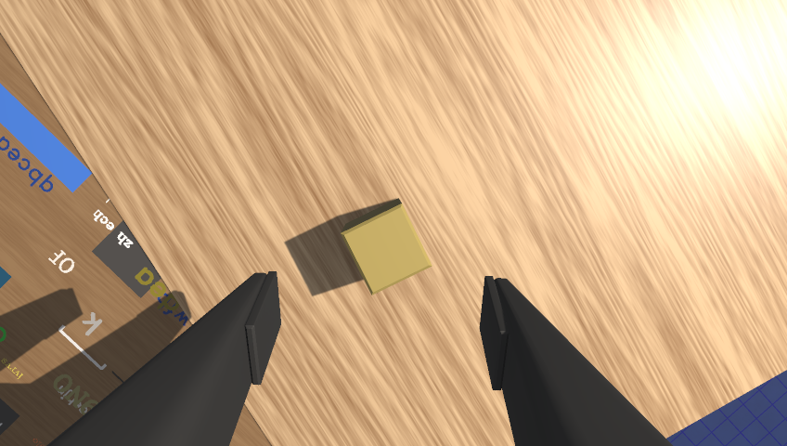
> How much do the fingers need to go left or right to get in line with the point at <283, 14>?
That's 54 millimeters left.
> Along the gripper frame's vertical axis, how far is the point at <139, 355> from where the gripper points?
Move 114 millimeters down.
> From the fingertips, how far forward (along the gripper axis) is the block?
Still 103 millimeters.
> What's the sideways correction so the jaws line up with the point at <139, 355>?
Maybe 132 millimeters left.
